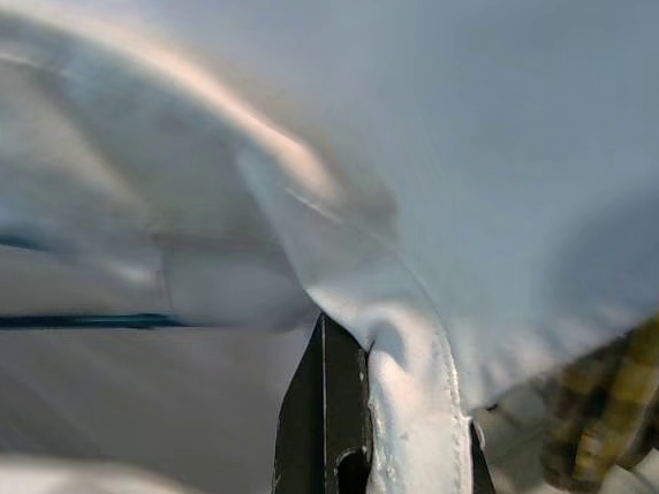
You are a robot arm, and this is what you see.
The distance between the lens and pixel [318, 350] is 7.7 cm.
The distance between the lens and pixel [497, 329] is 8.5 cm.
The distance between the lens and pixel [413, 486] is 6.3 cm.
The distance between the lens and pixel [307, 405] is 7.2 cm.
The distance between the lens and pixel [410, 424] is 6.7 cm.
The distance between the lens and pixel [312, 385] is 7.4 cm.
The estimated depth of pixel [406, 481] from the camera is 6.4 cm.
